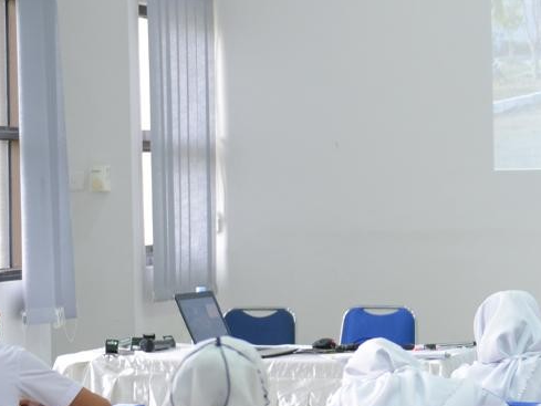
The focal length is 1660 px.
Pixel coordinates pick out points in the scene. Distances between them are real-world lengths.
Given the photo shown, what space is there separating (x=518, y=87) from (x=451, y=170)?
1.91ft

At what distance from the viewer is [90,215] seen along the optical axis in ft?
29.2

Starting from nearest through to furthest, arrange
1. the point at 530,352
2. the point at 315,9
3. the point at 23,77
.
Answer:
the point at 530,352 < the point at 23,77 < the point at 315,9

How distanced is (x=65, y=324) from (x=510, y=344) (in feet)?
12.4

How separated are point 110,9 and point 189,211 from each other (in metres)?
1.19

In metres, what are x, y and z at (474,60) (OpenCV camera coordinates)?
(1.11, -0.78, 9.11)

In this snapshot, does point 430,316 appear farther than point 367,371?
Yes

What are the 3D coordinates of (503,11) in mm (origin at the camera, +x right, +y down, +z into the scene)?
(1271, -1044, 9057)

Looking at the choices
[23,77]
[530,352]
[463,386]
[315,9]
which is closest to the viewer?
[463,386]

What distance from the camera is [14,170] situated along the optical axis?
8169mm

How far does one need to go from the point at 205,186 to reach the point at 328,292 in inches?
35.9

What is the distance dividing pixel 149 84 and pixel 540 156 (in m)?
2.13

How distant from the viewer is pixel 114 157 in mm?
8853

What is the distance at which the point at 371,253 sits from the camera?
30.6 feet

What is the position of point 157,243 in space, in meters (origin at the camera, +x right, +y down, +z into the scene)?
(-0.60, 0.22, 8.91)

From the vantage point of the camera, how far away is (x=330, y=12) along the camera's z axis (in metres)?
9.40

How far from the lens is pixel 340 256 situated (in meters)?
9.40

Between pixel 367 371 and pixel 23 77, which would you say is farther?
pixel 23 77

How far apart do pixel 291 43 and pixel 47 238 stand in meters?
2.21

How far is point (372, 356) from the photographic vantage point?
5.16 metres

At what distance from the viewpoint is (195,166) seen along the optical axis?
9.31 meters

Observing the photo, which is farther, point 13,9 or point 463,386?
point 13,9

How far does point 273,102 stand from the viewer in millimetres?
9538
